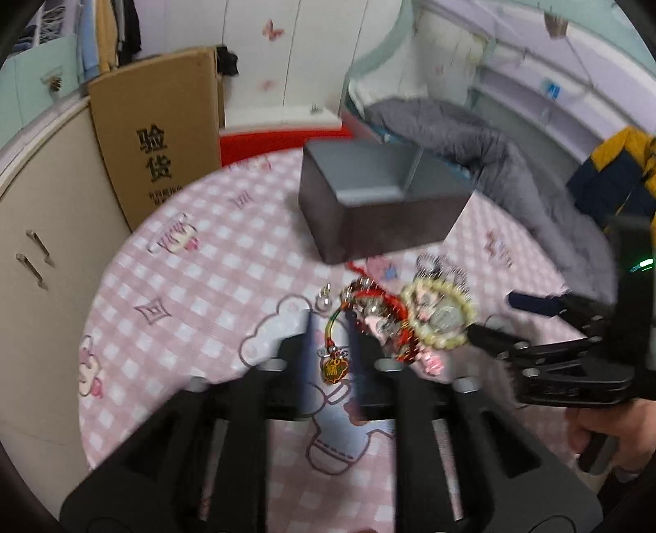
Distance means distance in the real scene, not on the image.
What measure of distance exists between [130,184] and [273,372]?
995 millimetres

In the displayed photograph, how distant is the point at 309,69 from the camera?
3.997ft

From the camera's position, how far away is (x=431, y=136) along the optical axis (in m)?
1.072

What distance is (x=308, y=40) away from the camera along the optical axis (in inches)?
41.89

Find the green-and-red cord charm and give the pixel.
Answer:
(334,364)

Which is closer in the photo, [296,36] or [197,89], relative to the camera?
[197,89]

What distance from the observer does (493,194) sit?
32.16 inches

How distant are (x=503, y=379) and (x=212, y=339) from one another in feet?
0.776

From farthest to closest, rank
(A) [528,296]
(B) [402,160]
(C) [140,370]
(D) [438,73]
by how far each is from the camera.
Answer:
(D) [438,73]
(B) [402,160]
(A) [528,296]
(C) [140,370]

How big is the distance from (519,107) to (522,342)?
2045 millimetres

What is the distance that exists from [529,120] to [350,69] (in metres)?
1.309

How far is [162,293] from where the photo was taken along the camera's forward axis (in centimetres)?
16.8

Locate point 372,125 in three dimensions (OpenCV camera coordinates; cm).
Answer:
(22.9, -69.1, 123.3)

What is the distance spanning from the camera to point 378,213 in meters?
0.181

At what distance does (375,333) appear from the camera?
6.92 inches

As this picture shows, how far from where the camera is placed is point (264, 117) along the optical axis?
1191 millimetres

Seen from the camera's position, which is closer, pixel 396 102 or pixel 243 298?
pixel 243 298

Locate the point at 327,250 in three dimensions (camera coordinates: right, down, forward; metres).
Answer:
(-0.002, -0.003, 0.204)
